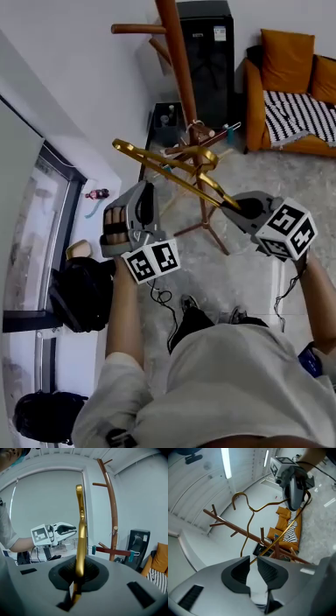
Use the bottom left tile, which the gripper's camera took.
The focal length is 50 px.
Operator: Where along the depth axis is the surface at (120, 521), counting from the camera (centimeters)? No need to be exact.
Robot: 112 centimeters.
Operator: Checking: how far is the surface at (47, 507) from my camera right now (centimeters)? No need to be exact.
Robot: 73 centimeters.
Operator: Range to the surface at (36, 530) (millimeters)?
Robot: 139 millimeters.
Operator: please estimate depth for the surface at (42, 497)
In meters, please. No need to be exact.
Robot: 0.66 meters.
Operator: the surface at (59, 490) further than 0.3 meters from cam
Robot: Yes.
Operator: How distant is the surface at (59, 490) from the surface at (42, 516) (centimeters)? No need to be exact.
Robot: 63 centimeters.
